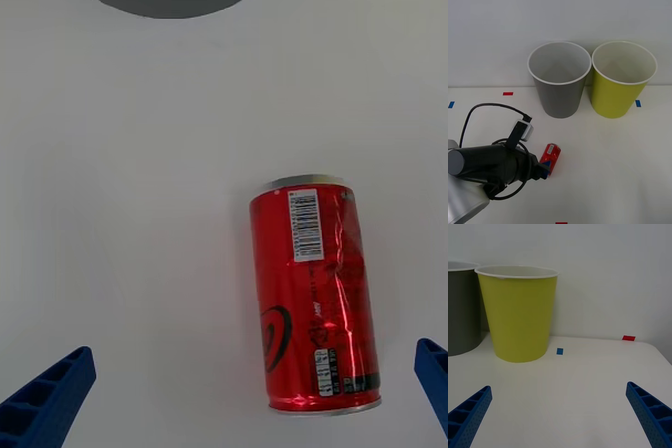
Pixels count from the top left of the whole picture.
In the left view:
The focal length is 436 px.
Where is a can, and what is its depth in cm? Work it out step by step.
Position in the image: (317, 294)
Opposite edges: (300, 176), (326, 413)
Span in the image = √((326 − 300)² + (413 − 176)²) = 238 px
Real span ≈ 10.3 cm
Distance from the camera = focal length × real span ÷ span in the image = 436 × 10.3 ÷ 238 = 18.9 cm
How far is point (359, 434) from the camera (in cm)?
22.0
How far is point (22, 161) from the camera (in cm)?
24.3
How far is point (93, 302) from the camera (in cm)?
22.6
